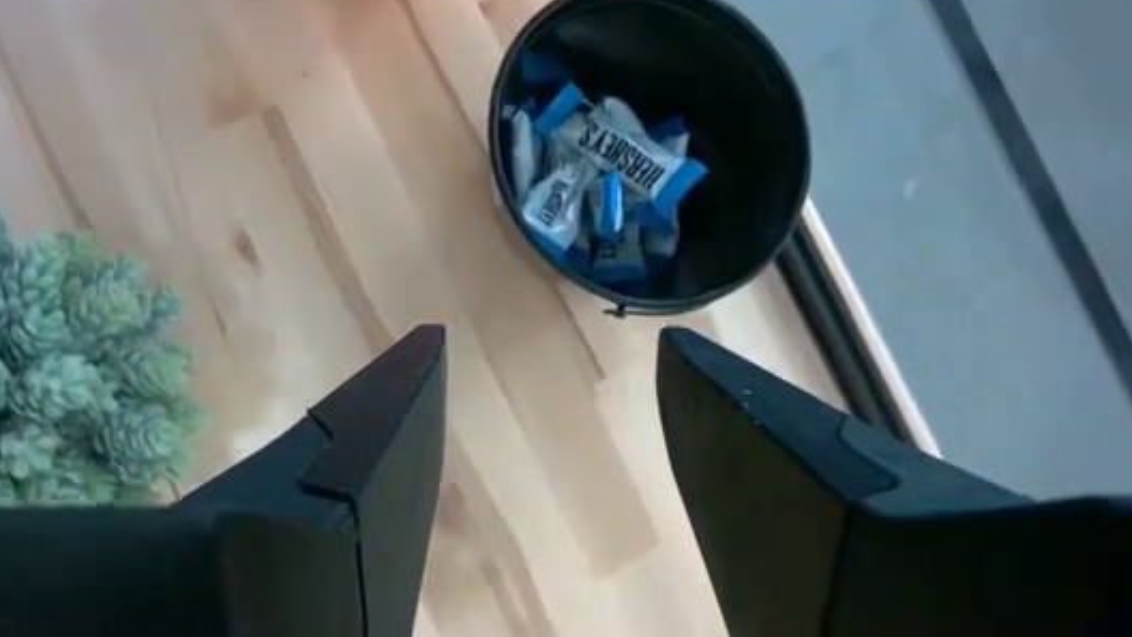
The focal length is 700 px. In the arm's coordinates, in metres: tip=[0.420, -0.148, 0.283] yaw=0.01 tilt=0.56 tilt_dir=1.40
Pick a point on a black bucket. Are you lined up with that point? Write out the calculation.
Black bucket: at (652, 46)
Where the gripper would land: (466, 379)
Error right in the picture ≈ 0.086 m
Error up in the picture ≈ 0.161 m
Picture right, in the arm's axes = (cos(yaw), sin(yaw)) = (cos(0.01), sin(0.01)) = (1.000, 0.010)
Picture up, in the arm's axes = (-sin(yaw), cos(yaw)) = (-0.010, 1.000)
Move = error right × picture right + error up × picture up = 0.086 × (1.000, 0.010) + 0.161 × (-0.010, 1.000) = (0.084, 0.162) m
Goal = tip + move = (0.420, -0.148) + (0.084, 0.162) = (0.504, 0.014) m
Length of the move = √(0.084² + 0.162²) = 0.182 m
Lined up (within 0.02 m)? 0.182 ≥ 0.02, so no
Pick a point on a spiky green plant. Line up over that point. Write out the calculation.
Spiky green plant: at (5, 365)
Where the gripper would land: (466, 379)
Error right in the picture ≈ -0.168 m
Error up in the picture ≈ 0.003 m
Picture right, in the arm's axes = (cos(yaw), sin(yaw)) = (cos(0.01), sin(0.01)) = (1.000, 0.010)
Picture up, in the arm's axes = (-sin(yaw), cos(yaw)) = (-0.010, 1.000)
Move = error right × picture right + error up × picture up = -0.168 × (1.000, 0.010) + 0.003 × (-0.010, 1.000) = (-0.168, 0.001) m
Goal = tip + move = (0.420, -0.148) + (-0.168, 0.001) = (0.252, -0.147) m
Length of the move = √((-0.168)² + 0.001²) = 0.168 m
Lined up before moving (within 0.02 m)? 0.168 ≥ 0.02, so no
